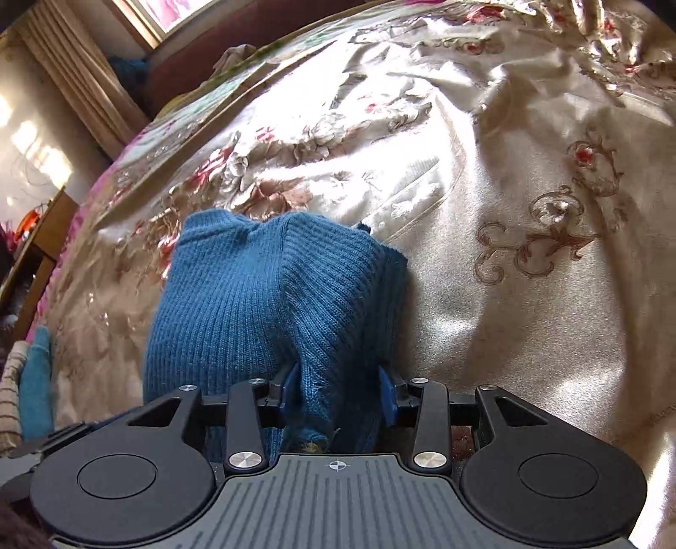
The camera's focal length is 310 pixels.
1. depth of the point at (121, 306)
34.3 centimeters
2. Looking at this photo, what's the depth of the point at (165, 96)?
163.9 centimeters
3. Can you tell if the point at (100, 369) is closer to the camera than the point at (173, 182)?
yes
